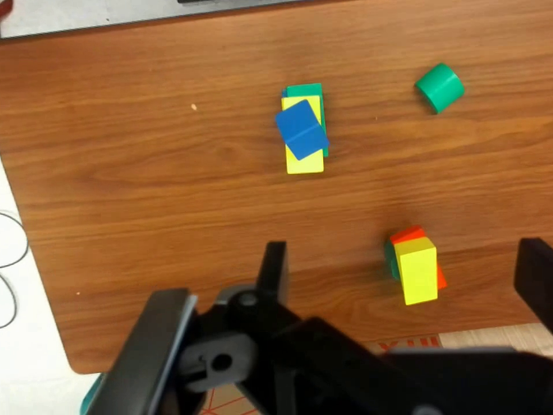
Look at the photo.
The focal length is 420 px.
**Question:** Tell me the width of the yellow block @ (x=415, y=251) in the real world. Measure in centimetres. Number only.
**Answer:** 3.2

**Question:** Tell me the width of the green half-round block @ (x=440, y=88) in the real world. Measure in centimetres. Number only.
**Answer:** 3.3

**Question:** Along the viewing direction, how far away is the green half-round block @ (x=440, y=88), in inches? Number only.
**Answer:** 15.1

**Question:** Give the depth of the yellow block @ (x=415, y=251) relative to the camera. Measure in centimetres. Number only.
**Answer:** 35.8

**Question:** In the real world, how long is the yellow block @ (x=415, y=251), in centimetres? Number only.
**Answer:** 5.8

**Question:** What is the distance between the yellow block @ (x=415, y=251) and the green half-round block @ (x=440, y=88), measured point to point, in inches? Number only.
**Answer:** 5.9

